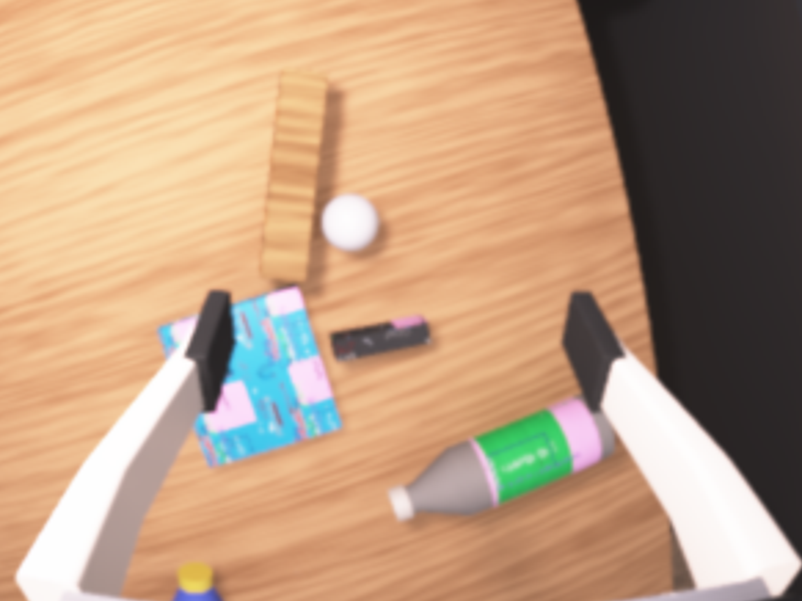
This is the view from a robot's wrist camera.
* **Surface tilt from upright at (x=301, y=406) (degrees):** 90
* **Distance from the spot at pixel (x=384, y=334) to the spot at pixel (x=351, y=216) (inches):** 3.9
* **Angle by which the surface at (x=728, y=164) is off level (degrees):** 90
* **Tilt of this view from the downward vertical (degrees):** 18
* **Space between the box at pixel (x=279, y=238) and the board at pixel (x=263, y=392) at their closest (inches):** 0.4
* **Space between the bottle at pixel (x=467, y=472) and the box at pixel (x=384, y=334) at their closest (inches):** 3.7
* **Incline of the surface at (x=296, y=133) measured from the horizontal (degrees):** 0
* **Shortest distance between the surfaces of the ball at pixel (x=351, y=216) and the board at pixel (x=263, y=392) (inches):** 1.7
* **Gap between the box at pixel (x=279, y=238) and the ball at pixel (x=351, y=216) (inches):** 0.4
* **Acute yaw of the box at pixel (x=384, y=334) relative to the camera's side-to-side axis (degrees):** 8
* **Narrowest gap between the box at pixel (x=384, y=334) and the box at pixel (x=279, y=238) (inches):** 2.1
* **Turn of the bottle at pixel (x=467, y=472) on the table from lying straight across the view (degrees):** 16
